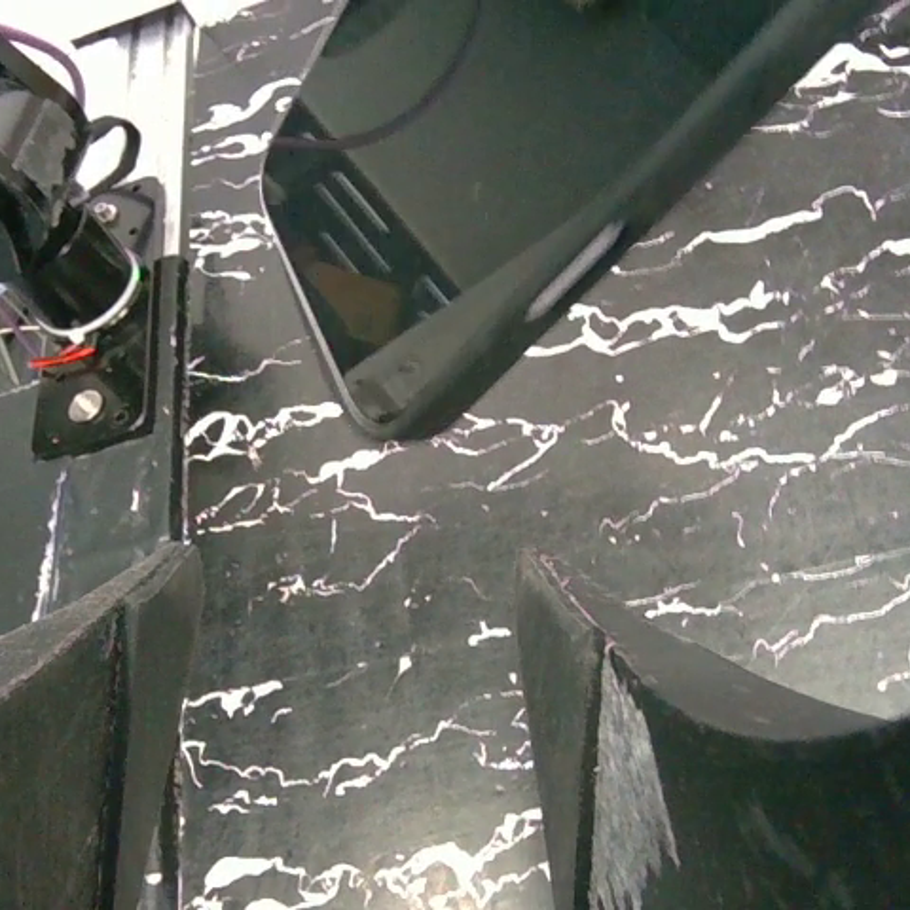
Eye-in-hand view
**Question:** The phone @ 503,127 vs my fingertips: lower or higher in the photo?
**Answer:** higher

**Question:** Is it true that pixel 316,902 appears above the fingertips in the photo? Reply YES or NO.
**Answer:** NO

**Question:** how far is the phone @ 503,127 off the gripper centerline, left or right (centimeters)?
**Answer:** right: 2.4

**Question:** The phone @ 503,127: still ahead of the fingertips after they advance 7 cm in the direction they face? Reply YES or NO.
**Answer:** NO

